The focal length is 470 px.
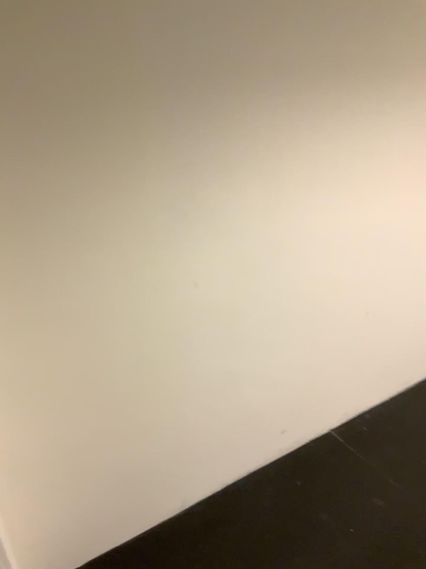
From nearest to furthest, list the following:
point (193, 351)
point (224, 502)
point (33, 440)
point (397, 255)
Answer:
point (33, 440) < point (193, 351) < point (224, 502) < point (397, 255)

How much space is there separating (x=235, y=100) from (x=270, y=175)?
0.28m

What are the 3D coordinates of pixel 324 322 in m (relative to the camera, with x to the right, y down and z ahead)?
(0.46, 0.18, 1.94)

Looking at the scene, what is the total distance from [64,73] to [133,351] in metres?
0.80

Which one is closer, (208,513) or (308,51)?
(308,51)

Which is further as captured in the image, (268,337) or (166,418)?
(268,337)

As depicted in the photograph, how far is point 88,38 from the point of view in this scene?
1073 millimetres

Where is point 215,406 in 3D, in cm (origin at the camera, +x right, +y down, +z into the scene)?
(1, 48, 177)

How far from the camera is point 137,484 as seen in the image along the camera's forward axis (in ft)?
5.51

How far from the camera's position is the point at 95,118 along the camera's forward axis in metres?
1.14

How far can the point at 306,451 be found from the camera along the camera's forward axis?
6.82 ft

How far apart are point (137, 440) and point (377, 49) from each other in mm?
1539

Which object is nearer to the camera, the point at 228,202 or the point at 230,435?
the point at 228,202

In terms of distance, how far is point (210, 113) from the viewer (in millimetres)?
1318

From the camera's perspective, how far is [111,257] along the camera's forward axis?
1307 millimetres

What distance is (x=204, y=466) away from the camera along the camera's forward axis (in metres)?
1.85

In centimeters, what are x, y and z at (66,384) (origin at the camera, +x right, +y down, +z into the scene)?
(-42, 31, 137)

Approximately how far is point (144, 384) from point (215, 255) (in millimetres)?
476

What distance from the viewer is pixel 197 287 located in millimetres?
1513

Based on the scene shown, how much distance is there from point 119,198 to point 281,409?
3.93ft

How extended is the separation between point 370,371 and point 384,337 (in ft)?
0.58

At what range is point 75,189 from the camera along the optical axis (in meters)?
1.18

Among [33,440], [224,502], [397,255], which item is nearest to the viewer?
[33,440]
